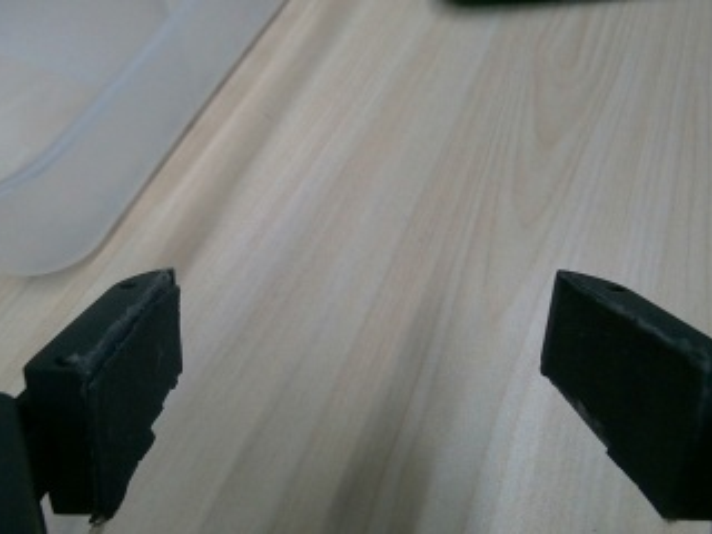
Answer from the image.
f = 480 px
1. Can you tell how far the point at [368, 310] is from the camera? Give it in cm. Round it.
15 cm.
2. For this image, determine the depth of the point at [50, 379]. Give it in cm. Round it.
6 cm.
3. Quick one: the point at [419, 76] or the point at [690, 274], which is farther out from the camera?
The point at [419, 76].
